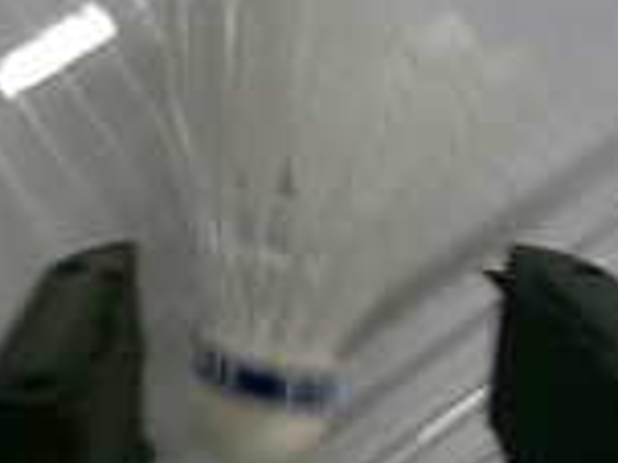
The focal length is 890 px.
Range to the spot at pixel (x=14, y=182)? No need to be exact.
179 millimetres
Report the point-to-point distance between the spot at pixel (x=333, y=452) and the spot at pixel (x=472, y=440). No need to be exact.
29 millimetres
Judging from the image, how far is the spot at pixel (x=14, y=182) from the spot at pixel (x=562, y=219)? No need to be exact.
115 millimetres
